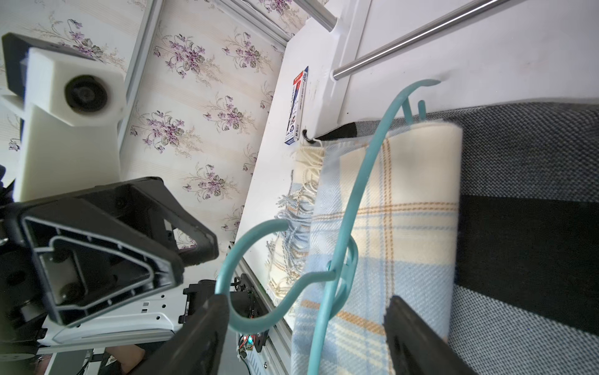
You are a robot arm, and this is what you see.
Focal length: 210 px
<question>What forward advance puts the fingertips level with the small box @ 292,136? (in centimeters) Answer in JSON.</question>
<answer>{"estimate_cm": 44.3}</answer>
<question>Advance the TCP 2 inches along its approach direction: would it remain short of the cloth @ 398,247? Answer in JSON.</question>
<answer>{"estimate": true}</answer>
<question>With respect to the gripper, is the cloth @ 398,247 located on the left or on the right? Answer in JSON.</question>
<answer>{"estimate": "right"}</answer>
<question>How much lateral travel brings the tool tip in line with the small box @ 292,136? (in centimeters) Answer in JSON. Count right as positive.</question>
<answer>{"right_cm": -2.7}</answer>
